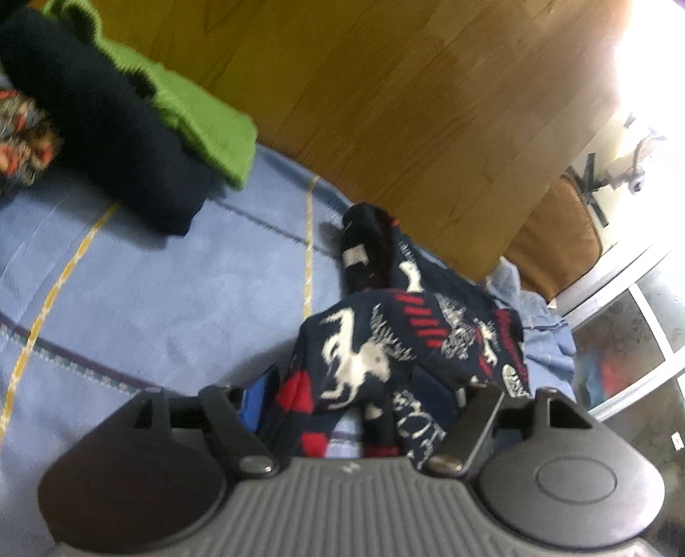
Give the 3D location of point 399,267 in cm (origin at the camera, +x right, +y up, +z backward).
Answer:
(4.2, 2.1, -26.0)

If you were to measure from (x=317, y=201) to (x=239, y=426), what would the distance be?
0.950 feet

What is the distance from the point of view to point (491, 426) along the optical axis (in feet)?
0.24

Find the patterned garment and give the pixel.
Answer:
(385, 343)

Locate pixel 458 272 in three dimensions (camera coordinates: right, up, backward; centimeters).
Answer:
(16.4, 3.1, -45.9)

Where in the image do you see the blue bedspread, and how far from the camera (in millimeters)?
(150, 300), 152 millimeters

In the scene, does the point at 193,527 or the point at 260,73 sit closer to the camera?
the point at 193,527

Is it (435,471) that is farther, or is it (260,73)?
(260,73)

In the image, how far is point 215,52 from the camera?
0.23m

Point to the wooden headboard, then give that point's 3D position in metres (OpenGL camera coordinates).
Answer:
(385, 107), at (0.040, 0.198, -0.300)

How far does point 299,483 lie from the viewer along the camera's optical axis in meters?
0.06

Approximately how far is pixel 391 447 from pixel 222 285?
14.3 centimetres

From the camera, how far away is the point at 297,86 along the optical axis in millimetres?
272

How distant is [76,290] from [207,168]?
12.9 centimetres

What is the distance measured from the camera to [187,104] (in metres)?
0.19

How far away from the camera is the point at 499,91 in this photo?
289 millimetres

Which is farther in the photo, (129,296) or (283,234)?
(283,234)

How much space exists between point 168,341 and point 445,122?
1.133 ft

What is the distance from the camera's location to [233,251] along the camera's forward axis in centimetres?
21.4

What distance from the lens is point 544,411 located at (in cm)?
7.5
